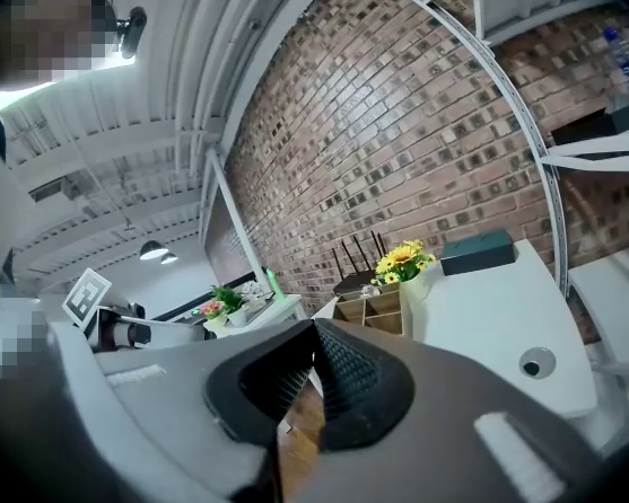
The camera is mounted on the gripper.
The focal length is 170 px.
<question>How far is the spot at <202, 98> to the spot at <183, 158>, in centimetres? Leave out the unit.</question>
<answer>115.9</answer>
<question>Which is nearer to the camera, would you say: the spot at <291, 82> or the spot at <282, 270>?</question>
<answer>spot at <291, 82></answer>
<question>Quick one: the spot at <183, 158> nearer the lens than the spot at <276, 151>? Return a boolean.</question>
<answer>false</answer>
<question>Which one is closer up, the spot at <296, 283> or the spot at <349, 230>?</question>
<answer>spot at <349, 230></answer>
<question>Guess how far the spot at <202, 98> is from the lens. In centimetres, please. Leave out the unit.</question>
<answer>96.2</answer>
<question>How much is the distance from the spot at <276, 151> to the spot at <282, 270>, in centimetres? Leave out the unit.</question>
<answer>105.4</answer>
